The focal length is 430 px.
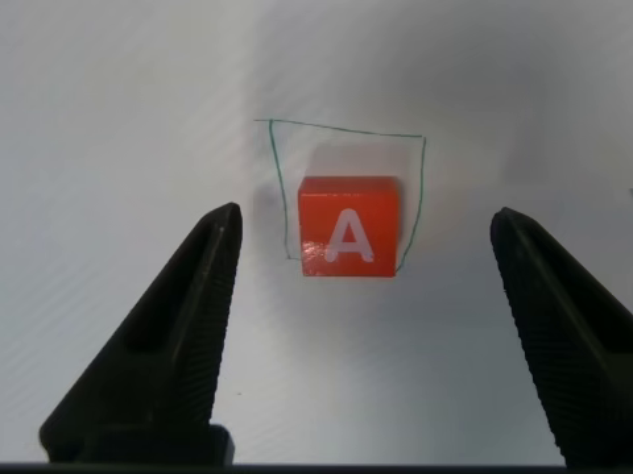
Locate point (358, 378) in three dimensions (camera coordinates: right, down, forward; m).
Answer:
(0.017, 0.057, 0.170)

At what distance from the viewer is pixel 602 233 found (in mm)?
135

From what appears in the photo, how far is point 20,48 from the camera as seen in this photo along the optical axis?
12.9 cm

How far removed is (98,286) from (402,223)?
0.382 feet

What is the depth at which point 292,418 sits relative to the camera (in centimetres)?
18.3

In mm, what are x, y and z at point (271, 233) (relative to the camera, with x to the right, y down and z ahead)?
(-15, -1, 147)

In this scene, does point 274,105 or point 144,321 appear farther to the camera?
point 274,105

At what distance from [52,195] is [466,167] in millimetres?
139

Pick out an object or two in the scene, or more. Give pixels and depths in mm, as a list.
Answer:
- hand-drawn green square (327,154): 133 mm

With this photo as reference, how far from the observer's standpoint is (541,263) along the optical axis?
91mm

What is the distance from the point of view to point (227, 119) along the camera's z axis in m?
0.132

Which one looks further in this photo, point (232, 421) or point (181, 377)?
point (232, 421)

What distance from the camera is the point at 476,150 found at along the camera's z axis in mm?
128

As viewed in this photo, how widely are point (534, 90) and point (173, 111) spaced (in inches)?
4.23

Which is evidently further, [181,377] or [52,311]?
[52,311]

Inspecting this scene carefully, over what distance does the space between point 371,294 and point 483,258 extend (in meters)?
0.041

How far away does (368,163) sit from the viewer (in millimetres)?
133

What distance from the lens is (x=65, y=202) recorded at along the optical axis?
150 mm
